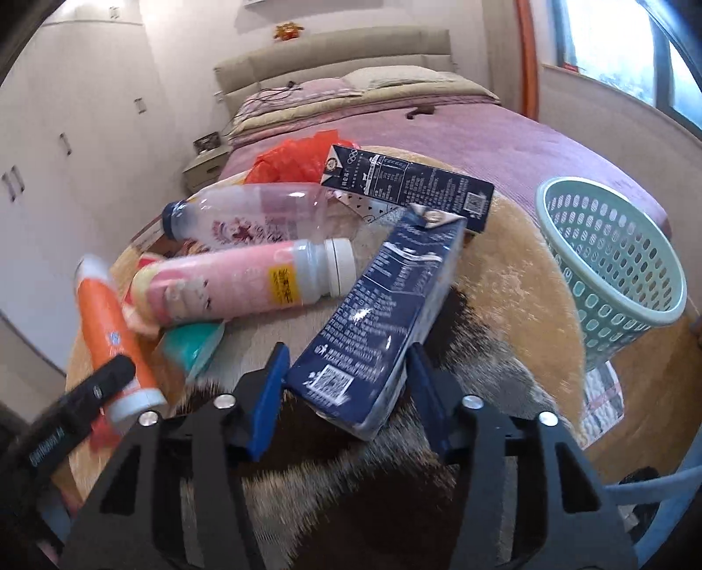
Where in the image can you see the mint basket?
(614, 263)

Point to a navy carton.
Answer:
(386, 316)

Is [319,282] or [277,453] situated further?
[319,282]

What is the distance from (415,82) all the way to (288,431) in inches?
71.70

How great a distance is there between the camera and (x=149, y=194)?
1.280 meters

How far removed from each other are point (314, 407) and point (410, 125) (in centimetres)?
124.0

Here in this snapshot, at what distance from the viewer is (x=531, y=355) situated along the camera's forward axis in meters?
0.140

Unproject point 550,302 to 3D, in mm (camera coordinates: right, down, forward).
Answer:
(146, 13, 158)

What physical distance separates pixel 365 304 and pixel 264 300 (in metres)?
0.083

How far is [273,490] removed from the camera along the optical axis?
0.377ft

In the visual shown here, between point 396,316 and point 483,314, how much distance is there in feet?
0.266

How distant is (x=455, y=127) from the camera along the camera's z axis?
96.5 cm

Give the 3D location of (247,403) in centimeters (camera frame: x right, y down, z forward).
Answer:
(-3.4, 3.9, 7.7)

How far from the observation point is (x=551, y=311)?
15.4 cm

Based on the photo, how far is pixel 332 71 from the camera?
58.75 inches

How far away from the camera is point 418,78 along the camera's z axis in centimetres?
129.5

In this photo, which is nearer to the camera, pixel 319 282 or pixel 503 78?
pixel 319 282

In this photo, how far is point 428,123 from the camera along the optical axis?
3.404ft
